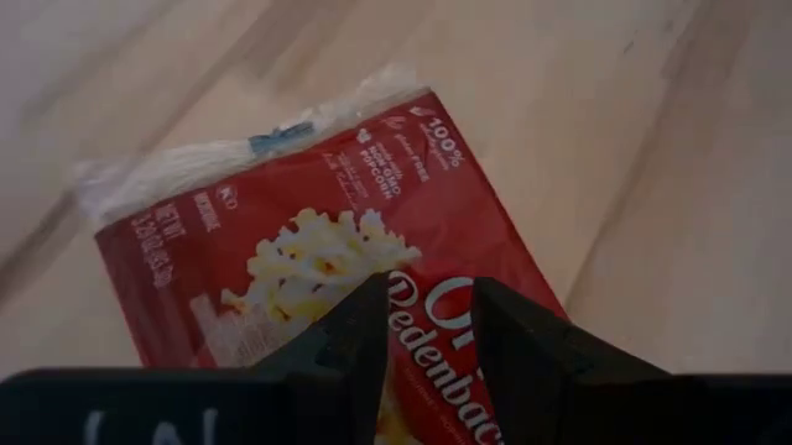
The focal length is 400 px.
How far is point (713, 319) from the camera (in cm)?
12.7
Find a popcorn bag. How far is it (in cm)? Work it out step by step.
Pixel: (249, 226)
Edges: (139, 348), (518, 237)
Span in pixels = √((518 - 139)² + (348 - 237)²) = 395 px
Physical span ≈ 9.6 cm
Distance from the camera = focal length × physical span / span in pixels = 400 × 9.6 / 395 = 9.7 cm
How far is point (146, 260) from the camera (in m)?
0.095
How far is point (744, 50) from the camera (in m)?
0.156
